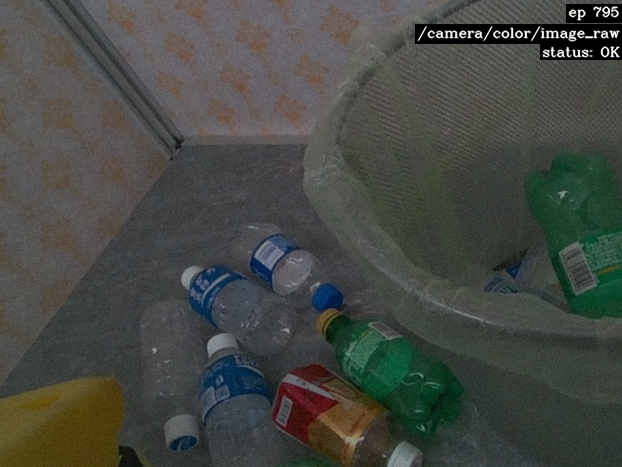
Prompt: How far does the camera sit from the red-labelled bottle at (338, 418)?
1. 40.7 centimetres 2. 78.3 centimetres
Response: 1. 40.7 centimetres

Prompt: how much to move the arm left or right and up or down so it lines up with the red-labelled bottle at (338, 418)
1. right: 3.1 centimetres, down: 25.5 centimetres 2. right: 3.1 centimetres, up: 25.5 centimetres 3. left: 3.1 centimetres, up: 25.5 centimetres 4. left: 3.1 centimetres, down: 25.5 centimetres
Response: 4. left: 3.1 centimetres, down: 25.5 centimetres

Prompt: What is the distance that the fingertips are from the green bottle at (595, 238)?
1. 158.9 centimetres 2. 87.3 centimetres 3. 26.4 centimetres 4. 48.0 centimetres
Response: 3. 26.4 centimetres

